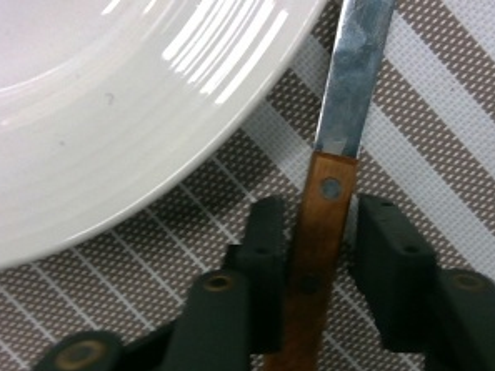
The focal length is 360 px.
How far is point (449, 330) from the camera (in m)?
0.06
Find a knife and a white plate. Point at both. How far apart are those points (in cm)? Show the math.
Knife: at (357, 57), depth ≈ 10.5 cm
White plate: at (99, 90), depth ≈ 10.0 cm
Offset across the image ≈ 7.4 cm
Depth offset = 10.5 - 10.0 = 0.5 cm
Distance = √(offset across the image² + depth offset²) = √(7.4² + 0.5²) = 7.4 cm
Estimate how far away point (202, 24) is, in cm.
9.3
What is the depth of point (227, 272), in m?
0.07
